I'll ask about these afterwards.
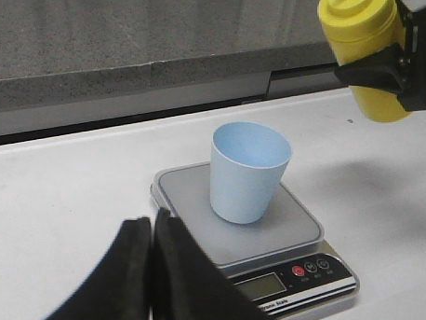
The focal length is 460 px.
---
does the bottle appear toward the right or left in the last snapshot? Right.
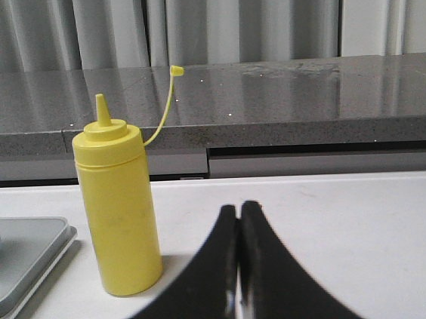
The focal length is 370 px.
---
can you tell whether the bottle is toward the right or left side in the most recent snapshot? Left.
